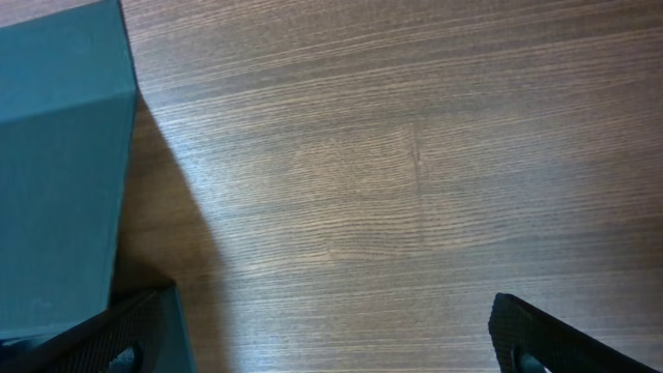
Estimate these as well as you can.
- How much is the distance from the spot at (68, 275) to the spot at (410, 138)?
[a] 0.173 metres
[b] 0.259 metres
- b
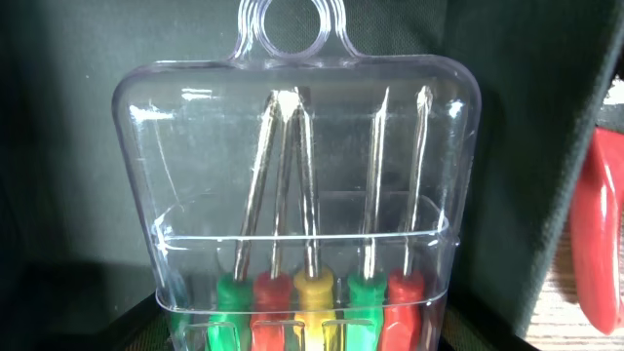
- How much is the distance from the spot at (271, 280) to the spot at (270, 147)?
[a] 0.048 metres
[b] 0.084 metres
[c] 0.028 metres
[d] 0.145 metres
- c
